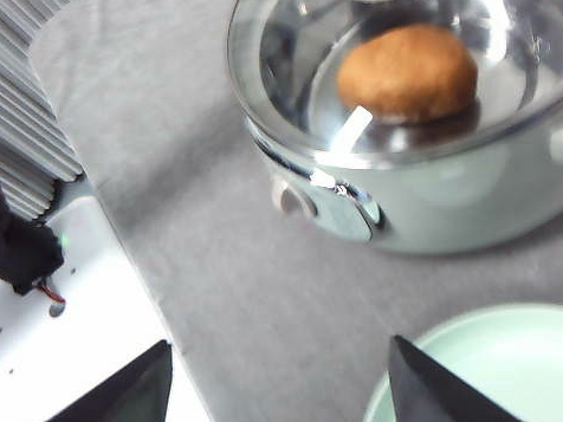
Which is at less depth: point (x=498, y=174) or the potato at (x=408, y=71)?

point (x=498, y=174)

